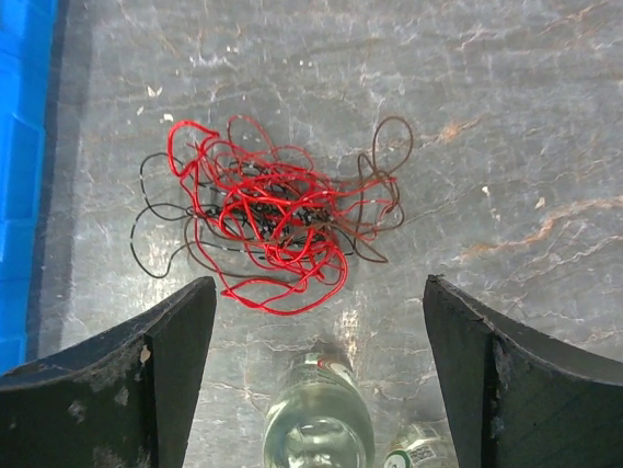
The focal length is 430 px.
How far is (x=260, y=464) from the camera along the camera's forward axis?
340mm

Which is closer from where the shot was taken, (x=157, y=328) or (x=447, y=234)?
(x=157, y=328)

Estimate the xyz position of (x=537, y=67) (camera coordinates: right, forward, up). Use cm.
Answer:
(19.1, 35.4, 14.1)

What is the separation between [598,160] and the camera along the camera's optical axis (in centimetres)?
35.1

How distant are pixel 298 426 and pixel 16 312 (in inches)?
8.88

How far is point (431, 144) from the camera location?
350 millimetres

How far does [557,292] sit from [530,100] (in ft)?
0.532

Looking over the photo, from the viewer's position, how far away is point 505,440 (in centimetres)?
8.5

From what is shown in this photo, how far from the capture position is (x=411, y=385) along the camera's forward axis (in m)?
0.343

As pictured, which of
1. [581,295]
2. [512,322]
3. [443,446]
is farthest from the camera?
[581,295]

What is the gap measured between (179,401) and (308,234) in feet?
0.660

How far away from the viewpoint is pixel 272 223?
1.037ft

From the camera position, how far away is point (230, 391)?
0.342 metres

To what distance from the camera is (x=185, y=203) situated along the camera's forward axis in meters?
0.347

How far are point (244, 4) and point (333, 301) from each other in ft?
0.835

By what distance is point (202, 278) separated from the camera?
5.68 inches

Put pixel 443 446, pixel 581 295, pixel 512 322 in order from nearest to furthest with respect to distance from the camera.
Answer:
1. pixel 512 322
2. pixel 443 446
3. pixel 581 295

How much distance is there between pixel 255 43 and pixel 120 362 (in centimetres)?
32.5

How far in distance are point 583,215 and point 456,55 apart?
171mm

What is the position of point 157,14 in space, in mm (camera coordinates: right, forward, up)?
(-126, 353, 180)

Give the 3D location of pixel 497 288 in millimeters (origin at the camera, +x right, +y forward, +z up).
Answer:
(153, 346, -45)
